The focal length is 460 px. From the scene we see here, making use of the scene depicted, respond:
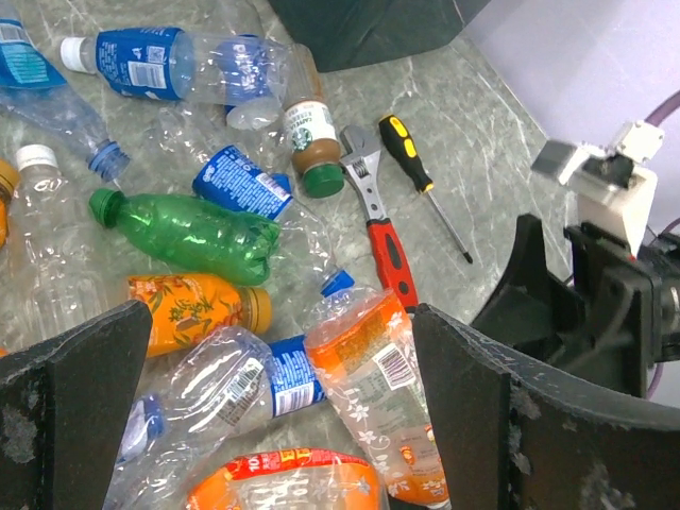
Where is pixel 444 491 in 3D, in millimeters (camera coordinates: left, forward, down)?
(-81, 364, 185)

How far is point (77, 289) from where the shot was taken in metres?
0.31

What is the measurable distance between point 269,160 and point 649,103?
546 millimetres

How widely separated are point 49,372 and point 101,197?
32.3cm

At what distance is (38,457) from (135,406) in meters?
0.25

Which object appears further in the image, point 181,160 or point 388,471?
point 181,160

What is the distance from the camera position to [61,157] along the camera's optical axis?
36.4cm

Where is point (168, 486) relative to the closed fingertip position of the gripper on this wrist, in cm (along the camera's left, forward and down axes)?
(9.3, 14.3, 13.4)

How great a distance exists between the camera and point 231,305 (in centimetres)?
35.1

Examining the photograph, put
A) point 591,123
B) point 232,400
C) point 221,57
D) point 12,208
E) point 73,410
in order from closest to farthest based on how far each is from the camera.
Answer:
1. point 73,410
2. point 232,400
3. point 12,208
4. point 221,57
5. point 591,123

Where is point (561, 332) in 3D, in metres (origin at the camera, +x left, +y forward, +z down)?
(-0.166, 0.359, 0.058)

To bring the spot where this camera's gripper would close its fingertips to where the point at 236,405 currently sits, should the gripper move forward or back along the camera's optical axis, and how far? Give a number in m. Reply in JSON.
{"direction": "forward", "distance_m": 0.155}

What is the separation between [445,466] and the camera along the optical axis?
121 millimetres

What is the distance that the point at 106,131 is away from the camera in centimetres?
39.2

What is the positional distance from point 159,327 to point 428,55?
0.56m

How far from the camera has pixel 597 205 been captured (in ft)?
0.97

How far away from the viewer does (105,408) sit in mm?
111

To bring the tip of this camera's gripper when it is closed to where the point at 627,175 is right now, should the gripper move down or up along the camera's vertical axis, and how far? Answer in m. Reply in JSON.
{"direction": "up", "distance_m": 0.064}

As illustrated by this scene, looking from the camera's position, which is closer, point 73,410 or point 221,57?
point 73,410

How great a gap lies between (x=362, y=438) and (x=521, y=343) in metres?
0.14

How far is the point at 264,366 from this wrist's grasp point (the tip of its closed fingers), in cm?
17.7

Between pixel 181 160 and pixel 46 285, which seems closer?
pixel 46 285

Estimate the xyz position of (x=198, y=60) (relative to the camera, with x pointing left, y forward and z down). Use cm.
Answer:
(13.4, 42.2, -18.4)

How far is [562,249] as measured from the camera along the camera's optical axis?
2.100 feet

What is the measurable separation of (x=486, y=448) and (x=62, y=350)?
92mm

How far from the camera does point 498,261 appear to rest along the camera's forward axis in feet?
1.90

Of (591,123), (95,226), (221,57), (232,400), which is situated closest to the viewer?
(232,400)
